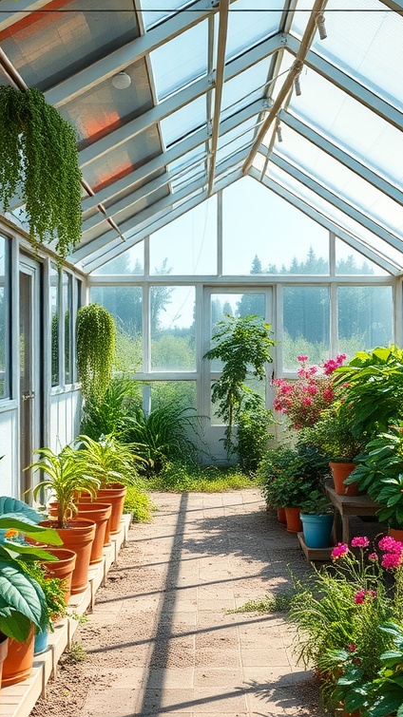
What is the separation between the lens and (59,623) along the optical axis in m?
3.74

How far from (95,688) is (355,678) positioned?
4.51ft

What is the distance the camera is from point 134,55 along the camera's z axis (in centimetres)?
424

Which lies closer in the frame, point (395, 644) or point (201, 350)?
point (395, 644)

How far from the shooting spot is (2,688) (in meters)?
3.01

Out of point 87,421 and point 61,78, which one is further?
point 87,421

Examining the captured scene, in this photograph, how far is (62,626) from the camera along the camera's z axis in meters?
3.71

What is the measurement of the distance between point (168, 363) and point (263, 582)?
5134 mm

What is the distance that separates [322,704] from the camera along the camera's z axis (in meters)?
3.25

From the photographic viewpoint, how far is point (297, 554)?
5.91 m

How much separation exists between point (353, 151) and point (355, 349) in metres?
3.40

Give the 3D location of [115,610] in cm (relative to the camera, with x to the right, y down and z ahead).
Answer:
(-50, 146, 460)

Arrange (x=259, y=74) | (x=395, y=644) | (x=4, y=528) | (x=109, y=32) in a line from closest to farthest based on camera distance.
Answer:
(x=395, y=644) → (x=4, y=528) → (x=109, y=32) → (x=259, y=74)

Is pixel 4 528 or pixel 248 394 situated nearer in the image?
pixel 4 528

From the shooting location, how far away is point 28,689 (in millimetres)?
3012

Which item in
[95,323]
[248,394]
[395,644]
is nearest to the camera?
[395,644]

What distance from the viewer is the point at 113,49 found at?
422cm

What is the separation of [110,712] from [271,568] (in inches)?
94.4

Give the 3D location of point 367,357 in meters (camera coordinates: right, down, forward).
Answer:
(1.22, -0.01, 5.83)

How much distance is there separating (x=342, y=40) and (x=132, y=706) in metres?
4.47

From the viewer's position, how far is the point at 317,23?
4931 mm

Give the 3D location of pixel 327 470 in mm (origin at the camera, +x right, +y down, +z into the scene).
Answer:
(1056, 940, 6660)

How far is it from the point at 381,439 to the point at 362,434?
0.37 metres
